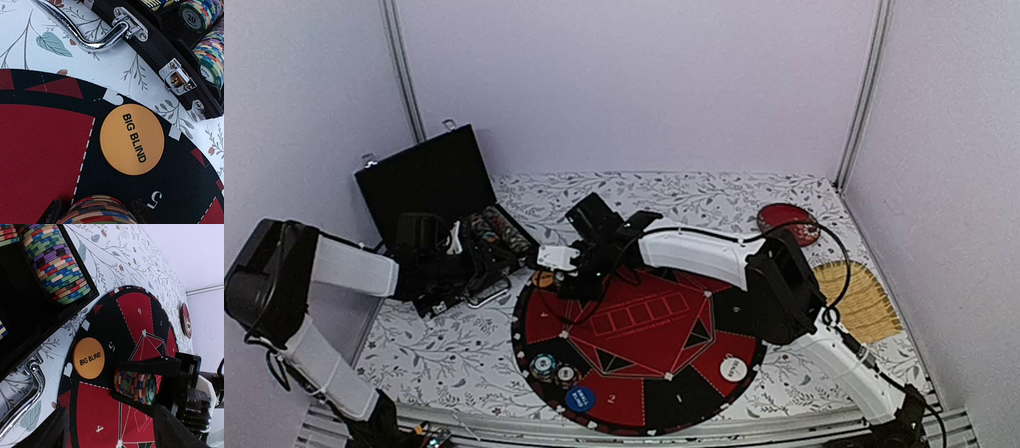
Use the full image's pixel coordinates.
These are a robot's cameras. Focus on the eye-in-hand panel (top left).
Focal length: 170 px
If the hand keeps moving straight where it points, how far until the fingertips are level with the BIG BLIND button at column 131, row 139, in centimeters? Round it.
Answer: 3 centimeters
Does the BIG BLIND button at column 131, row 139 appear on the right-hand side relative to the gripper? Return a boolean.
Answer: true
